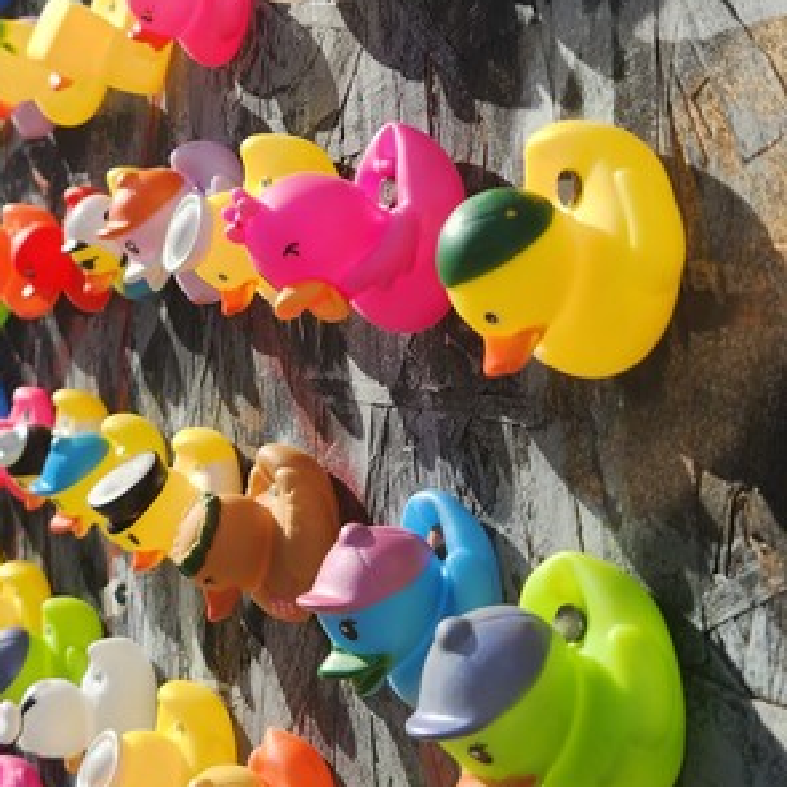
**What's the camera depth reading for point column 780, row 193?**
Its depth is about 42.3 cm.

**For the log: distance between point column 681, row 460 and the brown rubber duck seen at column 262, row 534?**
roughly 13.5 cm

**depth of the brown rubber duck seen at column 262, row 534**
Somewhere near 55.3 cm.

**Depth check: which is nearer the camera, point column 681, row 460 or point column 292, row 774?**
The closer one is point column 681, row 460.

